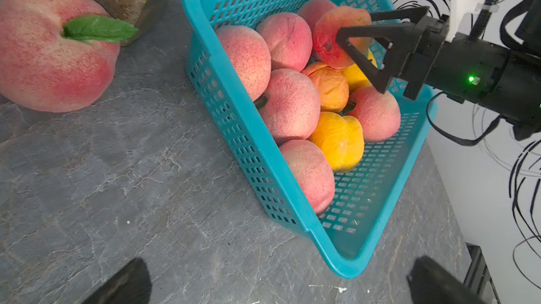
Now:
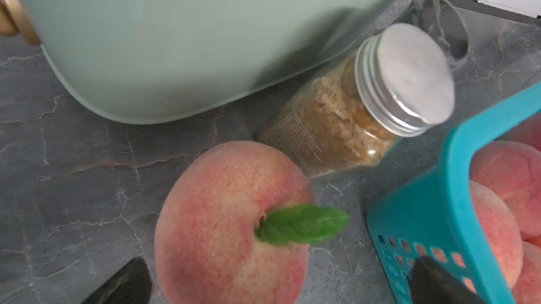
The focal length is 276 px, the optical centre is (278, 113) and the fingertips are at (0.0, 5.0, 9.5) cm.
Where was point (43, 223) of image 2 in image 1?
out of view
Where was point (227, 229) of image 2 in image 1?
[32, 21]
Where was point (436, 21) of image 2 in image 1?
out of view
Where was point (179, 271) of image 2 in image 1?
out of view
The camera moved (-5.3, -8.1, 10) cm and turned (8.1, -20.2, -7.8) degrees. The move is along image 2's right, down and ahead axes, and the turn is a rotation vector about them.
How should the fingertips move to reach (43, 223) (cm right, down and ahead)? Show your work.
In image 1: out of view, so can't triangulate
Estimated depth ≈ 13.9 cm
Right of the camera ≈ -11.9 cm
Down from the camera ≈ 5.2 cm
Offset = (right, down, depth) - fingertips = (-11.9, 5.2, 13.9) - (0.0, 5.0, 9.5) = (-11.9, 0.2, 4.4) cm
If I closed now, would that point be between the fingertips? no
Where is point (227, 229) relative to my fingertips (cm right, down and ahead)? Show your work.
In image 1: (32, 21)
Lens distortion: small, but non-square pixels can throw off triangulation
Estimated depth ≈ 10.6 cm
Right of the camera ≈ -2.0 cm
Down from the camera ≈ 4.2 cm
Offset = (right, down, depth) - fingertips = (-2.0, 4.2, 10.6) - (0.0, 5.0, 9.5) = (-2.0, -0.8, 1.1) cm
If I closed now, would that point be between the fingertips? maybe
